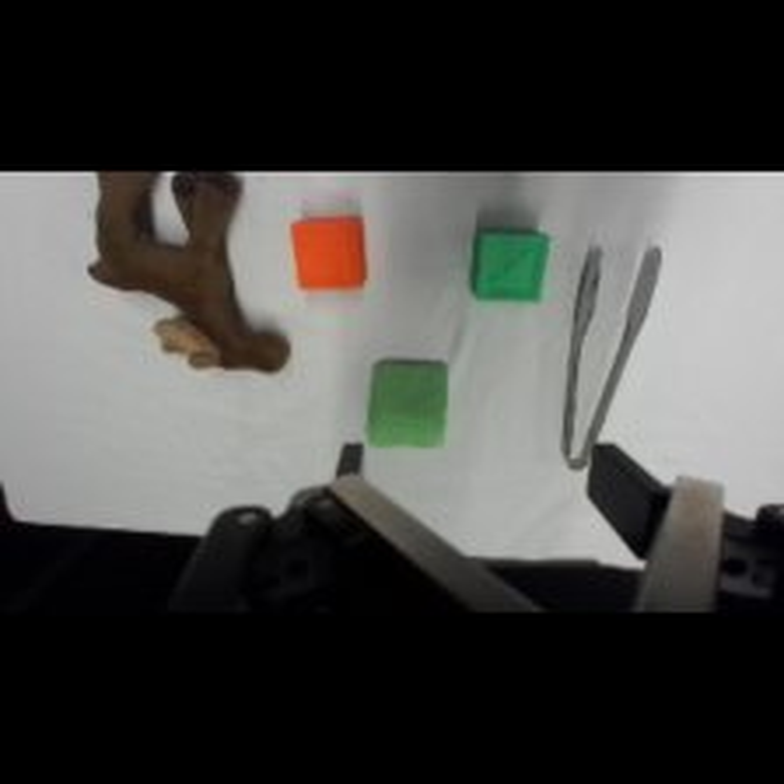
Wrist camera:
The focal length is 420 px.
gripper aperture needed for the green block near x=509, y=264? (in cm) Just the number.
6

